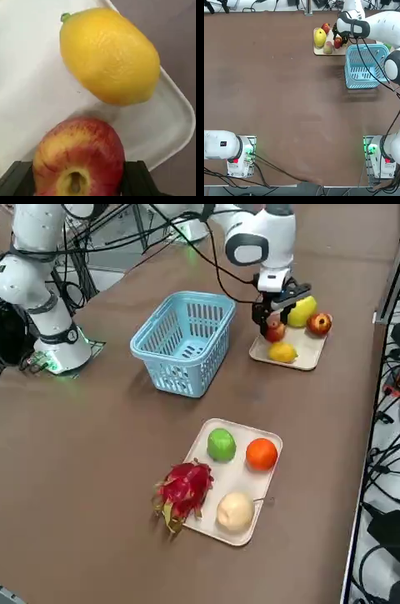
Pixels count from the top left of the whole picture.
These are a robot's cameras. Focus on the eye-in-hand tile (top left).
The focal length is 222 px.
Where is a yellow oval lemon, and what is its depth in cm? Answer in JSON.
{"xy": [110, 56], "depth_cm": 14.7}
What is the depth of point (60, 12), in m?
0.199
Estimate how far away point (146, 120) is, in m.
0.212
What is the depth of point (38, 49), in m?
0.206
